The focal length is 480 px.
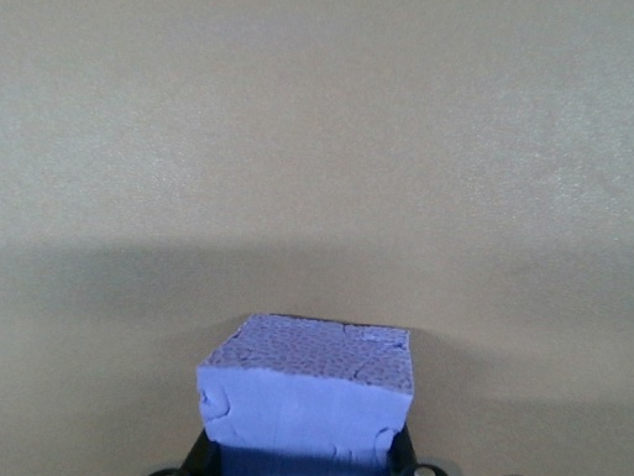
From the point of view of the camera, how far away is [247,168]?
0.636 feet

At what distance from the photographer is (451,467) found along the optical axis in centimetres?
18.4

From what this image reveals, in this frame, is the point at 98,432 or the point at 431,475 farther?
the point at 98,432

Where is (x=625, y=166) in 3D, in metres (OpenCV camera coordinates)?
(0.114, -0.027, 0.172)

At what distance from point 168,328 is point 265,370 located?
89 millimetres

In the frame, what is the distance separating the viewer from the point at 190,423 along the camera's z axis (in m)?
0.202

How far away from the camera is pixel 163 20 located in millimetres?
196

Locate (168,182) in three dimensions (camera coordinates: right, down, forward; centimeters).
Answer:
(-6.0, -2.3, 19.9)

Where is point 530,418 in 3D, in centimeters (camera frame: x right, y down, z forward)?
(8.4, 7.1, 18.0)

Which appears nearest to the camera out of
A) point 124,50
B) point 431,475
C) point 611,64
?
point 431,475

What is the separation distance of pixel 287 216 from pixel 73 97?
10.3 cm

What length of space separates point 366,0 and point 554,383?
164mm

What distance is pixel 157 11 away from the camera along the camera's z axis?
0.645 ft

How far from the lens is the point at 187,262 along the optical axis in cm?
19.9

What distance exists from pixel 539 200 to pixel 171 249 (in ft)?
0.483

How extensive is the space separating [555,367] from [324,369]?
10.2cm

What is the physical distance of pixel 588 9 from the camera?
0.172 m

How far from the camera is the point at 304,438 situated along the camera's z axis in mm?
128

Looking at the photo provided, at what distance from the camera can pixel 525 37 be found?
0.576 ft

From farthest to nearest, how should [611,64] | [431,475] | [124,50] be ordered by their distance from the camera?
[124,50] > [611,64] > [431,475]

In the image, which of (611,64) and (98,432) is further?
(98,432)

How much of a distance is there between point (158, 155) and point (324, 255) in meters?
0.079

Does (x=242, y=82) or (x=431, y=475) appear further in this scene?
(x=242, y=82)
